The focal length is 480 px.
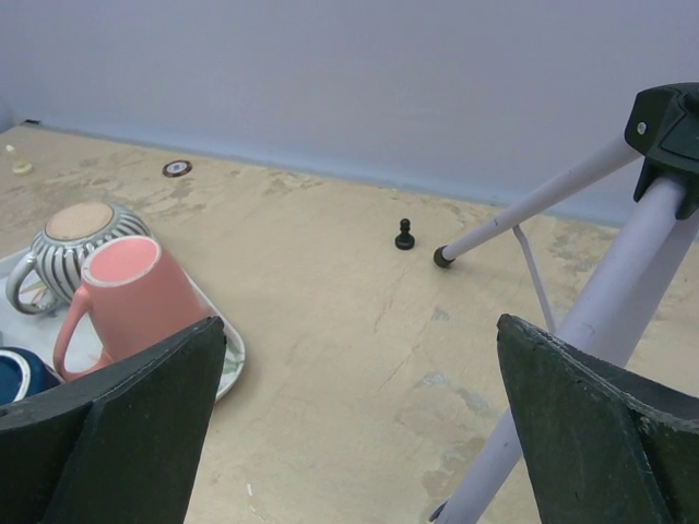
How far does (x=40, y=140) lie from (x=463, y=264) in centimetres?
68.7

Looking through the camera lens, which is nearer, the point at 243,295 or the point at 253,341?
the point at 253,341

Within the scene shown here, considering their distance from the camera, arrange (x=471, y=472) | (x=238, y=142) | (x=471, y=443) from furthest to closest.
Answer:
(x=238, y=142) > (x=471, y=443) > (x=471, y=472)

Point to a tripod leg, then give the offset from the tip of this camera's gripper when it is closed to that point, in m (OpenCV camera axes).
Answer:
(634,284), offset (0.095, -0.021, 0.011)

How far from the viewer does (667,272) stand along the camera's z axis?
0.189 m

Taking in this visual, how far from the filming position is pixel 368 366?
1.293 ft

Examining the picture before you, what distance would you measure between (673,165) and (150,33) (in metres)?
0.652

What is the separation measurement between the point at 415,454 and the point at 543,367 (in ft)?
0.832

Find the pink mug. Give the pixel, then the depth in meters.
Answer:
(137,288), 0.338 meters

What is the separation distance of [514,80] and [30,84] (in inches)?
29.62

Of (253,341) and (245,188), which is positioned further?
(245,188)

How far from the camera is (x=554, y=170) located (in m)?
0.521

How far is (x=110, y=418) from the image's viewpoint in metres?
0.083

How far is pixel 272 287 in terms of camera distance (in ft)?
1.545

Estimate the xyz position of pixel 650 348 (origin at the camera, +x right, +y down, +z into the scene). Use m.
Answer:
(0.252, 0.073, 0.386)

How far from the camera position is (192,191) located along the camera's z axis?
61.1 centimetres

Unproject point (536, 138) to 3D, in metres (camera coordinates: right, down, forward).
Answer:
(0.202, -0.134, 0.507)

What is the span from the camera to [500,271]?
18.33 inches

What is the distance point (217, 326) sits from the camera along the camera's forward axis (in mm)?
142
